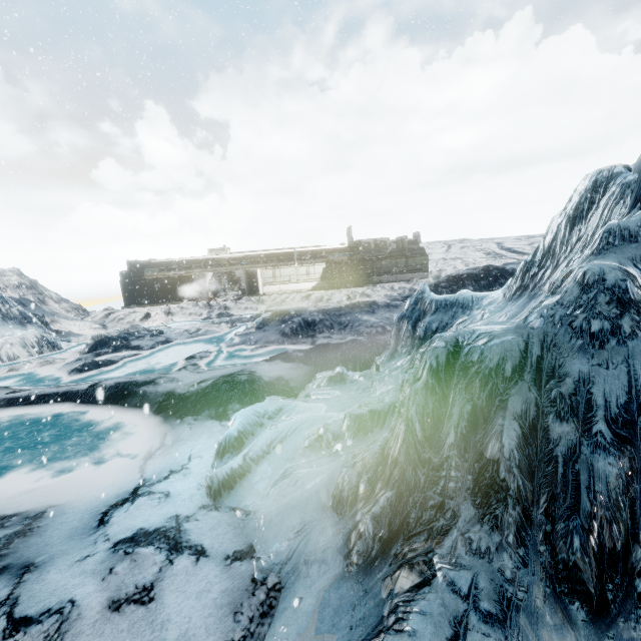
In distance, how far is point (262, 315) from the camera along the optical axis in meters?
27.0

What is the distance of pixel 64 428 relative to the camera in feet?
32.8

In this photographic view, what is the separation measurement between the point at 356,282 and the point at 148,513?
101 ft

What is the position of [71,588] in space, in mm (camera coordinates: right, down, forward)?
(-3228, 3474, 4156)

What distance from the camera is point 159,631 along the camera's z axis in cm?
360

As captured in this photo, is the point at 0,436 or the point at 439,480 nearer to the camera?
the point at 439,480

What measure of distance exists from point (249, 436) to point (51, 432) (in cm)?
723

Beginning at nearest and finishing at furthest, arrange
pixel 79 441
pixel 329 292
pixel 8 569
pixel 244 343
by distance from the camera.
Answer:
pixel 8 569, pixel 79 441, pixel 244 343, pixel 329 292

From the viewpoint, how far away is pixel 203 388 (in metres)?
10.5

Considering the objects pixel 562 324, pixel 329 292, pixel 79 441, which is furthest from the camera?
pixel 329 292

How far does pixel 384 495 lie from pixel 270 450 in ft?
11.5

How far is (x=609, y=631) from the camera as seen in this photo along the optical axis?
1965mm

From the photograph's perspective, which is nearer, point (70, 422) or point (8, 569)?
point (8, 569)

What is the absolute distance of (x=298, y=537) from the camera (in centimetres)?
438

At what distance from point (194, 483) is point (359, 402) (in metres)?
3.64

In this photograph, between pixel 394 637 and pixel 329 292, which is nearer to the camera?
pixel 394 637

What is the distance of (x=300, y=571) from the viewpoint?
3.99 metres

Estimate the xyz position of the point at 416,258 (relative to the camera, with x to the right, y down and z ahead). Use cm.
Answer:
(1036, -667, 3472)

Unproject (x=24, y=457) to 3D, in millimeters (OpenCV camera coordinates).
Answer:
(-7893, 3646, 8547)

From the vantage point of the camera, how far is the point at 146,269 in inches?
1330

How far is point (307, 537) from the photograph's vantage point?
14.3ft

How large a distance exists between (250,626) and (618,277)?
511 centimetres

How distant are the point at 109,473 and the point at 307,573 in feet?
18.9
